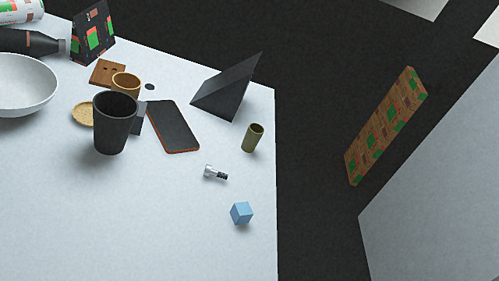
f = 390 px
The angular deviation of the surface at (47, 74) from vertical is 24 degrees.
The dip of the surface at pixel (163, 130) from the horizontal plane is 0 degrees.
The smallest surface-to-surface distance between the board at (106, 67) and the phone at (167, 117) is 2.3 inches.
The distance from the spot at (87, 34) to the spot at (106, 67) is 2.9 inches.
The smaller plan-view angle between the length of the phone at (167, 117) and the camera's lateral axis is 60 degrees.
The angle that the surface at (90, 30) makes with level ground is 70 degrees.
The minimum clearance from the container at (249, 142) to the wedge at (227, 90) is 2.4 inches.
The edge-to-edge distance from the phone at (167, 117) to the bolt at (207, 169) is 1.8 inches.
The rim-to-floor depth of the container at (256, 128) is 1.9 inches.
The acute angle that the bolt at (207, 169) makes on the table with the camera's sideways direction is 6 degrees.
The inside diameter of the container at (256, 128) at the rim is 1.1 inches.
